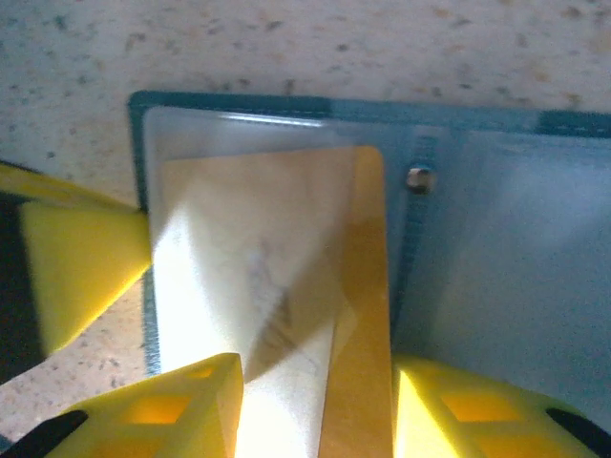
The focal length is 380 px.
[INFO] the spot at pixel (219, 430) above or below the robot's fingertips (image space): below
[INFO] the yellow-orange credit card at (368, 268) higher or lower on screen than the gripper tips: higher
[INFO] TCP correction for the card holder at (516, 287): right 46 mm, then up 24 mm
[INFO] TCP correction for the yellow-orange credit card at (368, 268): right 13 mm, then up 26 mm
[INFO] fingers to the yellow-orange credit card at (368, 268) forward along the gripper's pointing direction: 7 mm
